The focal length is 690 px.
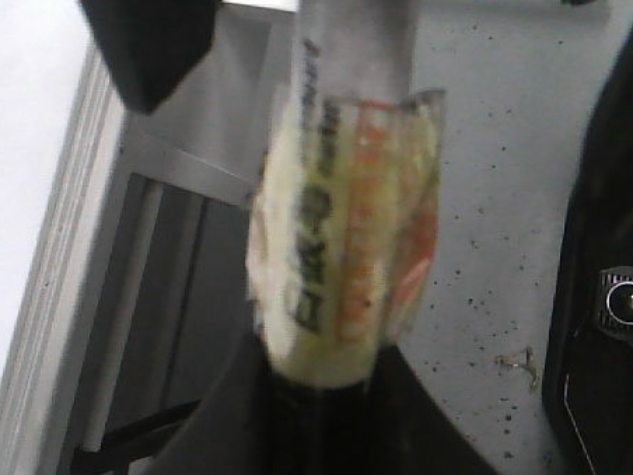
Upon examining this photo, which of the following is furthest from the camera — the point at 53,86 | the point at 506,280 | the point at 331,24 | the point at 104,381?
the point at 506,280

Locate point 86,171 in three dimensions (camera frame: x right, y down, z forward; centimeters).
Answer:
(-8.0, -2.3, 24.1)

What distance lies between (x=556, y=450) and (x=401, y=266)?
945 mm

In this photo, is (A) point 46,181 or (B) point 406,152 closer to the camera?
(B) point 406,152

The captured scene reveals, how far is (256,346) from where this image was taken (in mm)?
106

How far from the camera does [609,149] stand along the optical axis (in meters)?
0.068

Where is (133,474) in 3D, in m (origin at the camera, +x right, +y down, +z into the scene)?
(-0.100, 0.129, 0.390)

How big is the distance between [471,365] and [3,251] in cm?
83.3

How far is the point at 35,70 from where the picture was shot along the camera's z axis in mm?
231

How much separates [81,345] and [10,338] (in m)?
0.024

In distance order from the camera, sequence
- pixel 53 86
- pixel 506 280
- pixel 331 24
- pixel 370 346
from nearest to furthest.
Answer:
pixel 331 24, pixel 370 346, pixel 53 86, pixel 506 280

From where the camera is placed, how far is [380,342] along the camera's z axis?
0.101 metres

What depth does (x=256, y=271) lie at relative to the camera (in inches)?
3.88

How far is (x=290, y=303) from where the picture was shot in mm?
93

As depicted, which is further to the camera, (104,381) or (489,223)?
(489,223)

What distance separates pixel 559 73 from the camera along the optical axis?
3.234ft

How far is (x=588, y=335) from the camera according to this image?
0.845 metres

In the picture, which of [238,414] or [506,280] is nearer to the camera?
[238,414]

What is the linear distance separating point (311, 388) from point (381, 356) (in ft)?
0.042

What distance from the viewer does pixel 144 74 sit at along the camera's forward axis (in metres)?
0.085

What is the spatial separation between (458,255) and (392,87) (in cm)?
93.8

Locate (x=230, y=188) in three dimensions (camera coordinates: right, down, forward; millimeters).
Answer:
(-56, -32, 445)

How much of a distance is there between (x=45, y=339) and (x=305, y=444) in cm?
16.7
